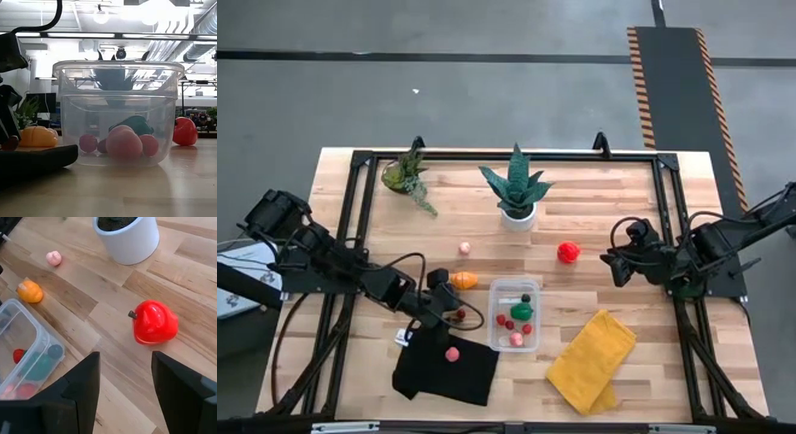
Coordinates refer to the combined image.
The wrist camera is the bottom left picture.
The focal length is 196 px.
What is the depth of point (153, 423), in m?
0.242
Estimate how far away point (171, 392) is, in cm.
7.9
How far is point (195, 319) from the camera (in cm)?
26.7
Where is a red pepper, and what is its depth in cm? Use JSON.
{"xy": [155, 322], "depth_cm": 23.7}
